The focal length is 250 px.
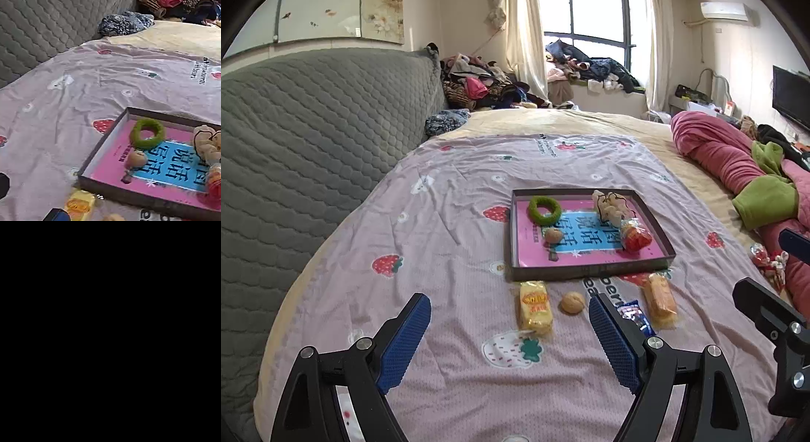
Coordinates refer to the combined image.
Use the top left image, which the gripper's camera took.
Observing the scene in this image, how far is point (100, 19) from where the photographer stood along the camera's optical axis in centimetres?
137.0

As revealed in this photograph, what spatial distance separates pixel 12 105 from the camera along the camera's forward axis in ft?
2.146

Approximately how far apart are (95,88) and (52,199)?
15.47 inches

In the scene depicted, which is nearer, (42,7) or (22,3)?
(22,3)

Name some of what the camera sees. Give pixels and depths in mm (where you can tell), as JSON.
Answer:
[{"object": "shallow box tray", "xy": [168, 208], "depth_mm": 356}, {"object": "green ring", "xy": [149, 133]}, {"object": "yellow cake pack", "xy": [80, 208], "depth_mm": 352}, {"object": "red snack bag", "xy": [220, 183], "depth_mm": 344}]

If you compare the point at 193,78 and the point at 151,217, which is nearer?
the point at 151,217

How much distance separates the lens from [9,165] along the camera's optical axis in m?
0.463

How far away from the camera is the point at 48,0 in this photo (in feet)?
3.267

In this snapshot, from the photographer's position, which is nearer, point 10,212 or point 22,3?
point 10,212

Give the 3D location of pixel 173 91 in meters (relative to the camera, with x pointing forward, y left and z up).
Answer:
(0.688, -0.172, 0.053)

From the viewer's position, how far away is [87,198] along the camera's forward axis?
0.370 meters

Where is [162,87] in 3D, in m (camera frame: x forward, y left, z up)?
(0.709, -0.145, 0.066)

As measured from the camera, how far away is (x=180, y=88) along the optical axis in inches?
27.48

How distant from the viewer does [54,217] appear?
102mm

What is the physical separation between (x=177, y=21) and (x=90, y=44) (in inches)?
36.07

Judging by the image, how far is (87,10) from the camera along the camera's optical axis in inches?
49.20

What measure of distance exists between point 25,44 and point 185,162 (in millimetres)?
754

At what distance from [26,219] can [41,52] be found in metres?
0.781
